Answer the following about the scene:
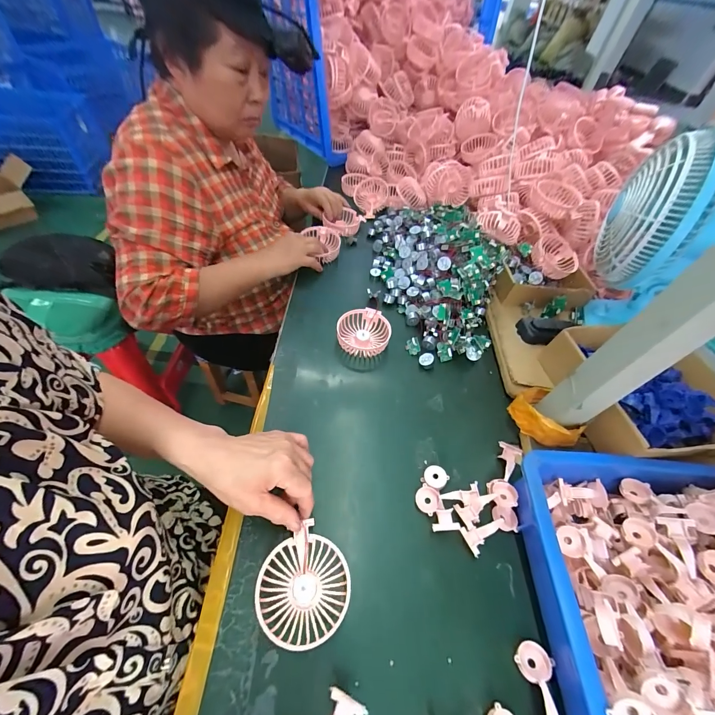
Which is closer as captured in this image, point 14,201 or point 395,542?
point 395,542

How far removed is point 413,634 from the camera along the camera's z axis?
312mm

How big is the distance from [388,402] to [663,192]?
0.440 metres

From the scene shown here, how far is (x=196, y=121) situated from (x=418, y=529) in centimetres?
73.1

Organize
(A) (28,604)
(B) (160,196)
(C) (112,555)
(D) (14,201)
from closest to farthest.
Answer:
1. (A) (28,604)
2. (C) (112,555)
3. (B) (160,196)
4. (D) (14,201)

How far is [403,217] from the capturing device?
2.376 ft

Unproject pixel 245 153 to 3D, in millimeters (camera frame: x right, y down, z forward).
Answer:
(-249, -454, 705)

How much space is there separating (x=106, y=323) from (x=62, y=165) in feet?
5.834

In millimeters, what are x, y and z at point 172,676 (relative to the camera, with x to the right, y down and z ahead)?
(-166, 287, 285)

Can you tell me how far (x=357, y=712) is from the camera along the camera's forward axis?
0.263 meters

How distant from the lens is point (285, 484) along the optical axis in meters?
0.315

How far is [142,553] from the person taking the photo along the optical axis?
250mm

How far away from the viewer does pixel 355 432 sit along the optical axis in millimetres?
470

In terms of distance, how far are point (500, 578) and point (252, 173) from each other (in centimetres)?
84.5

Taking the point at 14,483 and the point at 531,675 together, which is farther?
the point at 531,675

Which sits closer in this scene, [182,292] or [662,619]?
[662,619]

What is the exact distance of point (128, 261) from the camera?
524 millimetres

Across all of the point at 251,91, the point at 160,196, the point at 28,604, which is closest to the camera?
the point at 28,604

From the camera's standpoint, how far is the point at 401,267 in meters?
0.632

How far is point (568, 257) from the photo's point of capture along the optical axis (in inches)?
24.73

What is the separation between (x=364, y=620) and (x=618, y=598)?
250 mm

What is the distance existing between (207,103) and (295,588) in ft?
2.403

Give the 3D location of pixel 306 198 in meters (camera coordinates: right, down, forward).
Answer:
(-0.120, -0.376, 0.749)
